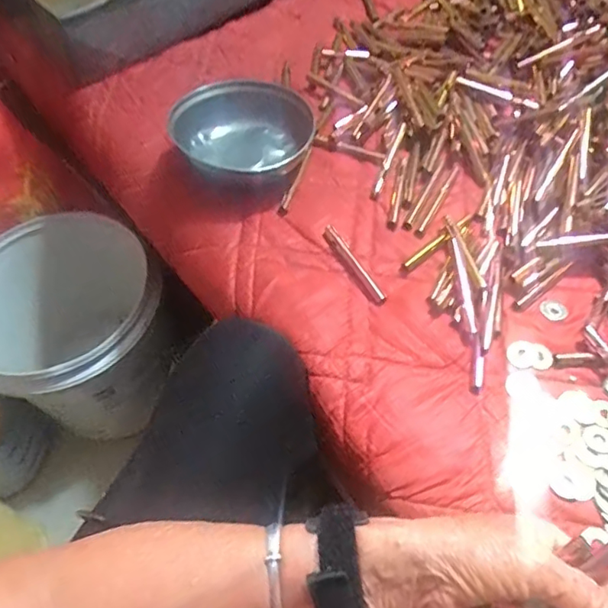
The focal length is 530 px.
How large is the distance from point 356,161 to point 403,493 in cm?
33.0

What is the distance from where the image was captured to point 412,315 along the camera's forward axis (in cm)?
45.0

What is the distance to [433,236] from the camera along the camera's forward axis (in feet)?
1.618

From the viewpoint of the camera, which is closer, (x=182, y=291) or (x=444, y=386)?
(x=444, y=386)

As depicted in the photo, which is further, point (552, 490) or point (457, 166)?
point (457, 166)

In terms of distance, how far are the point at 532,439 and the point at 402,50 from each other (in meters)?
0.471

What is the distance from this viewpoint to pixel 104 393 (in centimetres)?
73.1

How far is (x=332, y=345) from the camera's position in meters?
0.431

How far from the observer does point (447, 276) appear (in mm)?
461

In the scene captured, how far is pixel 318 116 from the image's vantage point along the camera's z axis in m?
0.583

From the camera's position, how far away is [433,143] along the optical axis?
0.543 m

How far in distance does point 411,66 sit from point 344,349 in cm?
36.3

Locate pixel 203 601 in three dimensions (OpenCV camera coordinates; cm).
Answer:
(-5.3, 15.7, 28.2)

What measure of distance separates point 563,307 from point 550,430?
11.2cm

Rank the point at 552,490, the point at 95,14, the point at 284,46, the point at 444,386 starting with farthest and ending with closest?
the point at 284,46, the point at 95,14, the point at 444,386, the point at 552,490

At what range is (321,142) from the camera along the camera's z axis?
562 millimetres

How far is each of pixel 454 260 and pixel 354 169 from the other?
14.7 centimetres

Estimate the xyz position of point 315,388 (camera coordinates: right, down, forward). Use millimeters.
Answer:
(9, 66, 416)

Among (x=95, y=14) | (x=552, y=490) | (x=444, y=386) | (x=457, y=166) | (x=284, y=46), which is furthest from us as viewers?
(x=284, y=46)

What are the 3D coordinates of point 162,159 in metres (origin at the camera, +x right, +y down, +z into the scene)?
(-0.158, -0.161, 0.594)

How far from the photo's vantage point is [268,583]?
0.944 feet

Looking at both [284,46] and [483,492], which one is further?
[284,46]

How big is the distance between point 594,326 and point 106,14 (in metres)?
0.621
